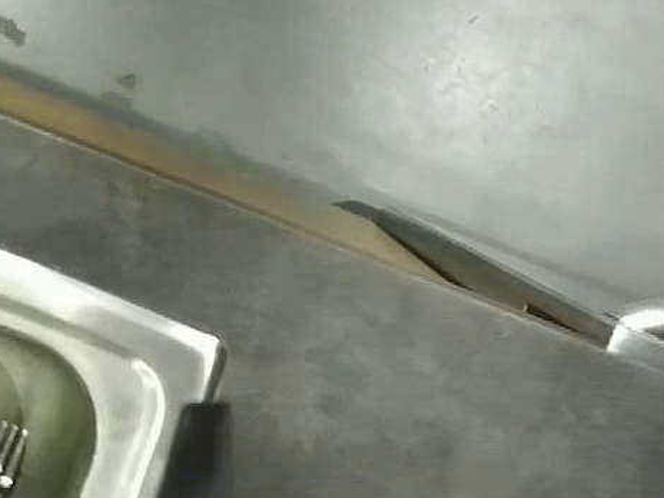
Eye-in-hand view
farther from viewpoint point <292, 159> vs point <252, 458>: Point <292, 159>
front-most of point <435, 342>, point <644, 93>: Point <435, 342>
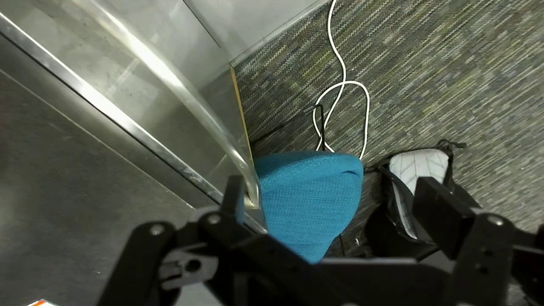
farther from viewpoint point <514, 198> vs point <333, 97>: Point <514, 198>
front-most of the dishwasher handle at <170, 76>, the pale panel at <418, 165>: The dishwasher handle
